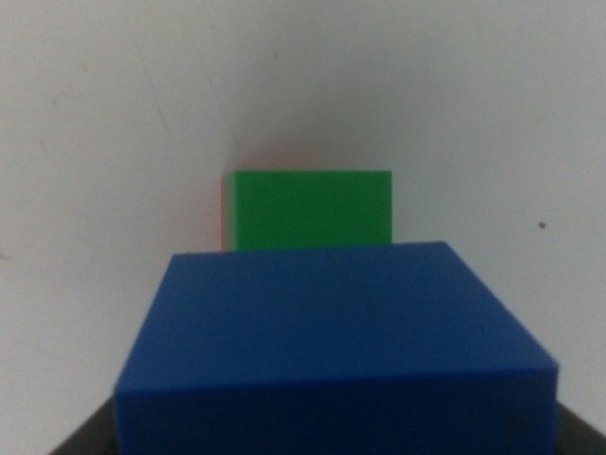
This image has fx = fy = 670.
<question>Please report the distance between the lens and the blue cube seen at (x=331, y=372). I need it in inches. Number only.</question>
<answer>3.4</answer>
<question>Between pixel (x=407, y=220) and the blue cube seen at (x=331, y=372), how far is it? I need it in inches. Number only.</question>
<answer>9.0</answer>
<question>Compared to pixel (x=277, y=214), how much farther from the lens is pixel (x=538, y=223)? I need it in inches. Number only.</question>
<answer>4.7</answer>
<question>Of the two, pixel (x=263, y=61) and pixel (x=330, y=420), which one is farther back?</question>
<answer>pixel (x=263, y=61)</answer>
